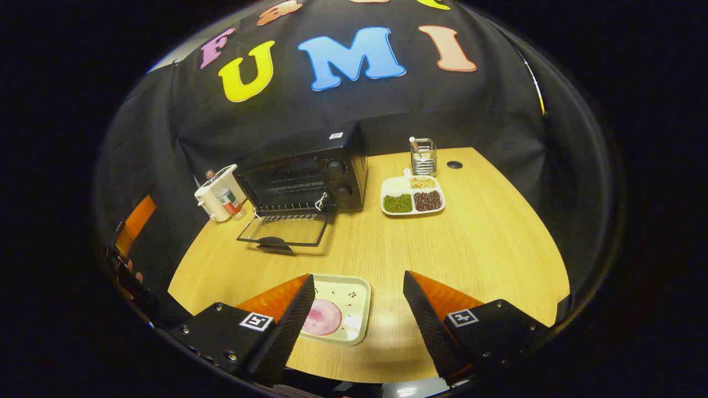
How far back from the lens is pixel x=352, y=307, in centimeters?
Around 23.9 cm.
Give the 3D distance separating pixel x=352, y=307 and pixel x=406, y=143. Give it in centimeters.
It comes to 60.0 cm.
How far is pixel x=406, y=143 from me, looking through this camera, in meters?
Looks like 0.601 m.
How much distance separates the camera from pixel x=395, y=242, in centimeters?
Around 33.4 cm.
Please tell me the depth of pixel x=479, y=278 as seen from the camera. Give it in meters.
Close to 0.216 m.
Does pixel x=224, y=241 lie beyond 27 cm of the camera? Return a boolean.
True
